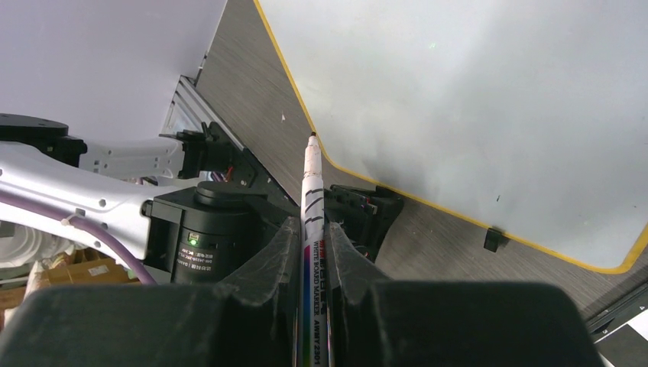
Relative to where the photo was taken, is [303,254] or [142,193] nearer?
[303,254]

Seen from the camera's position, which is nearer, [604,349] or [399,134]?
[604,349]

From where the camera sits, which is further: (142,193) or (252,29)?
(252,29)

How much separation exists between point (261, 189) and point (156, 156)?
0.20 m

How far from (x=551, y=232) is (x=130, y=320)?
0.35 meters

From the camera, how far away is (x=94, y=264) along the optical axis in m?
2.77

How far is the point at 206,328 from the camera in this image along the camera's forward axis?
0.03m

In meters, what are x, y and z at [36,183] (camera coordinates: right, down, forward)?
(-0.221, -0.003, 0.255)

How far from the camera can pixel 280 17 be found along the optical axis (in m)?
0.32

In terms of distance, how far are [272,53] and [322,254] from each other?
22.66 inches

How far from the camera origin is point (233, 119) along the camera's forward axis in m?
0.70

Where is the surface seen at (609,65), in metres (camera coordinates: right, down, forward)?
(0.163, -0.069, 0.184)

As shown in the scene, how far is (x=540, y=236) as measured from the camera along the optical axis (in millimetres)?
309

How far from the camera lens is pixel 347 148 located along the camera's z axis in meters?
0.43

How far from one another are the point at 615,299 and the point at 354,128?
299 mm

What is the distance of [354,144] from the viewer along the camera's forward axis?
1.334 feet

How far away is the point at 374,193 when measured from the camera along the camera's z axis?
428mm
